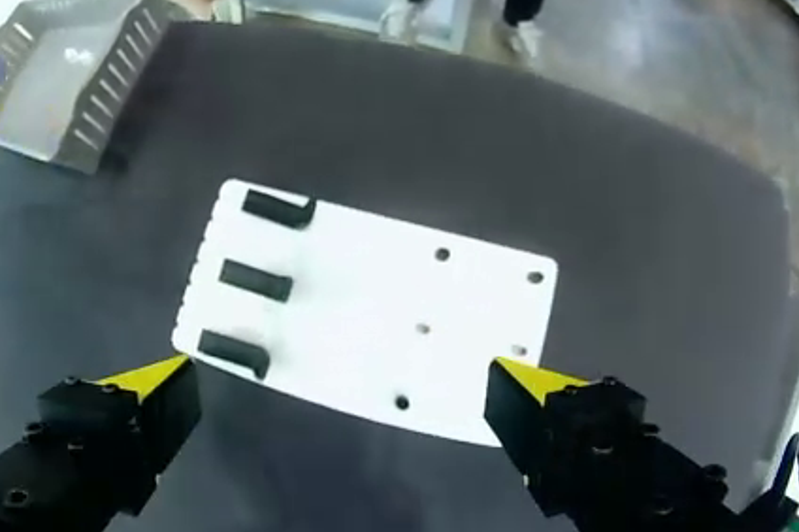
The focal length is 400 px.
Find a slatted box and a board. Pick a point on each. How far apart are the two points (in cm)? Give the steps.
Slatted box: at (68, 63), depth ≈ 41.6 cm
Board: at (385, 319), depth ≈ 30.2 cm
Offset in the image plane ≈ 52.4 cm
Depth offset = 41.6 − 30.2 = 11.4 cm
Total distance = √(offset in the image plane² + depth offset²) = √(52.4² + 11.4²) = 53.6 cm
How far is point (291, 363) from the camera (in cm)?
29.9
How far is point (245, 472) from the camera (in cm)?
27.9
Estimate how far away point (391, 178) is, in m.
0.34
